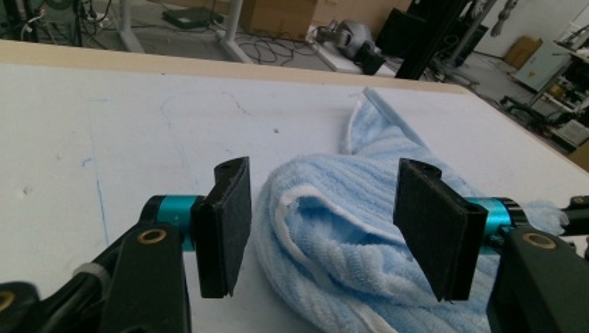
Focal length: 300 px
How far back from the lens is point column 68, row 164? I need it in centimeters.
18.2

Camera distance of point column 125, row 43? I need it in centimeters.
146.0

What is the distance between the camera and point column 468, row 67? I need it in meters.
3.697

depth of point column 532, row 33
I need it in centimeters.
412.2

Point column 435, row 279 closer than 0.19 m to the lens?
yes

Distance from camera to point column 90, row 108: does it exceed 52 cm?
no

